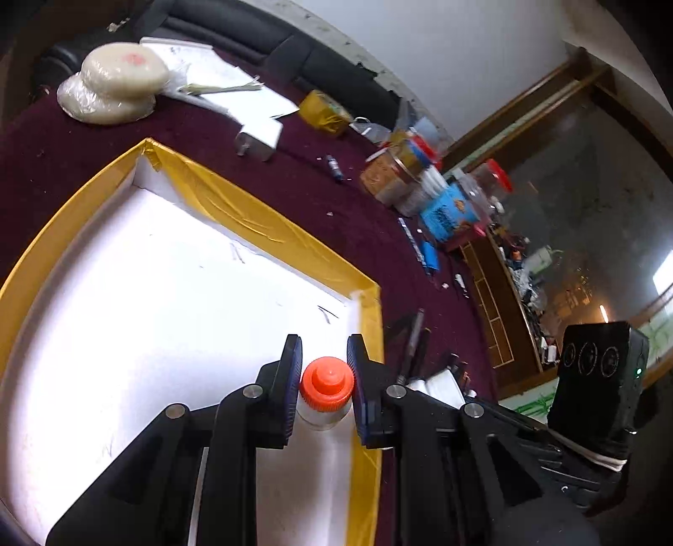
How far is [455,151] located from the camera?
55.80 inches

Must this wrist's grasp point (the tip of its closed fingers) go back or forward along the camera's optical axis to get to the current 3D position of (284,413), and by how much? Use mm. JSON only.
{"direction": "back", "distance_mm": 60}

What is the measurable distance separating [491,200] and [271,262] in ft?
1.586

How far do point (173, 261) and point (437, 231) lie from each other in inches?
19.00

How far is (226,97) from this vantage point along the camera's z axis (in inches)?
11.16

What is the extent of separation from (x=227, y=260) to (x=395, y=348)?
0.197 meters

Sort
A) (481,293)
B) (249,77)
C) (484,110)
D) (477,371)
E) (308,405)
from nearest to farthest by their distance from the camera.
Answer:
1. (308,405)
2. (249,77)
3. (477,371)
4. (481,293)
5. (484,110)

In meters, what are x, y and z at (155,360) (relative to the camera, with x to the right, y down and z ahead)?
(-0.091, 0.046, 0.114)

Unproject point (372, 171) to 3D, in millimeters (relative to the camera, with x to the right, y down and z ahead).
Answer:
(82, -177, 408)

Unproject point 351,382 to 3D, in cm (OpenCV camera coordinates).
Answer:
(1.0, 4.0, 9.3)

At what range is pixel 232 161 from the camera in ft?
0.778

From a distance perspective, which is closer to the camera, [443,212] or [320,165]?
[320,165]

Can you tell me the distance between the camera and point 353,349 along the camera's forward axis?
0.106m

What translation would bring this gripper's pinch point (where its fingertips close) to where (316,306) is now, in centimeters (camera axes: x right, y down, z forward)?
(-0.5, -0.9, 8.6)

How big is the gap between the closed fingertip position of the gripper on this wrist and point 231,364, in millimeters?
60

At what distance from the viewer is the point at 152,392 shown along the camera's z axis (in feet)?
0.343

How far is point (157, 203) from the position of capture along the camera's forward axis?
155mm

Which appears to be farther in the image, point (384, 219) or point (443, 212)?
point (443, 212)

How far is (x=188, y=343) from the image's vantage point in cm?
13.2

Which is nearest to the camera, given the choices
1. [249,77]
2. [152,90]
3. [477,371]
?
[152,90]

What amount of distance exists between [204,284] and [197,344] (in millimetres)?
41

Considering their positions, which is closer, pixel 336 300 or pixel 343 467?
pixel 343 467

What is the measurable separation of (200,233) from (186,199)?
2.8 centimetres

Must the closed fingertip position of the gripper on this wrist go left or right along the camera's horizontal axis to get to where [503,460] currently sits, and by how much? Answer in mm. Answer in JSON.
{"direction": "right", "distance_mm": 50}

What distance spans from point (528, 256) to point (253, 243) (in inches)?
54.44

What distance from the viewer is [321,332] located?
8.14 inches

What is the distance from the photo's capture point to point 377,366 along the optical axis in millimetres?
94
